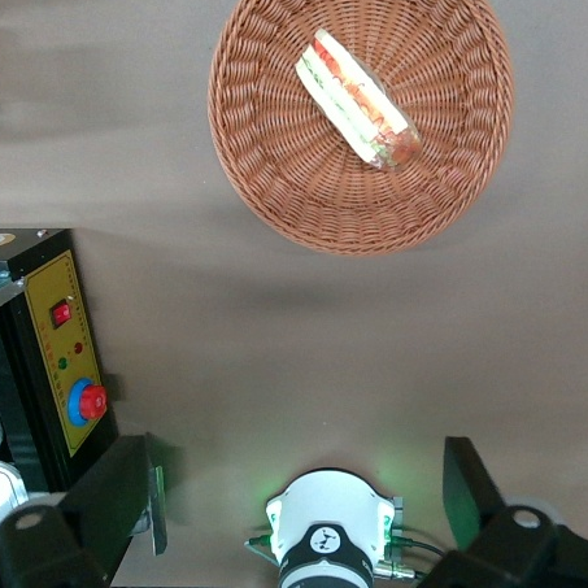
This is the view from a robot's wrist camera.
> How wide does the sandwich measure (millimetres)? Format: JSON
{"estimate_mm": 52}
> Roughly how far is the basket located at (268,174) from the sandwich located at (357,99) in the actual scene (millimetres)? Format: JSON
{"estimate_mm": 147}
